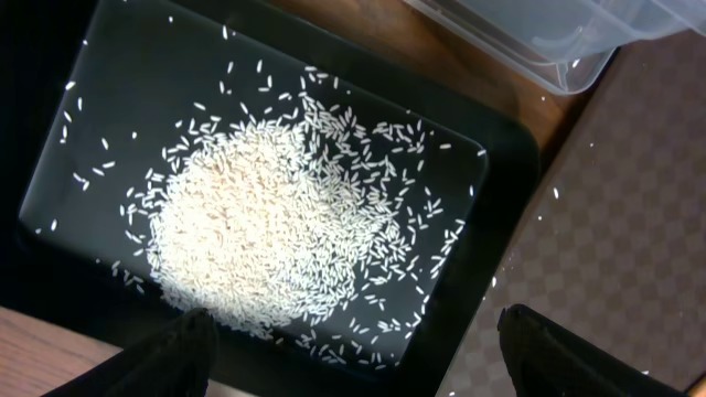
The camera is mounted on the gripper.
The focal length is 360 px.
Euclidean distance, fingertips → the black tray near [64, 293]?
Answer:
7.6in away.
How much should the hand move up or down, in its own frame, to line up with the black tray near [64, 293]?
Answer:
It's 2.5in down in the gripper's frame.
